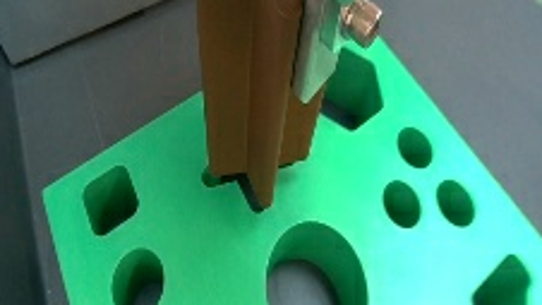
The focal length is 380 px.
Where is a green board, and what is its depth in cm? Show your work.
Pixel: (437, 277)
Opposite edges: (51, 222), (526, 222)
Size in pixels = 526 - 51 = 475 px
Physical size ~ 26.2 cm
Depth = focal length * physical size / size in pixels = 380 * 26.2 / 475 = 21.0 cm
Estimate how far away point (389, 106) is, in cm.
23.9
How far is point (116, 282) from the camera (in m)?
0.195
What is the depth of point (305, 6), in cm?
11.7
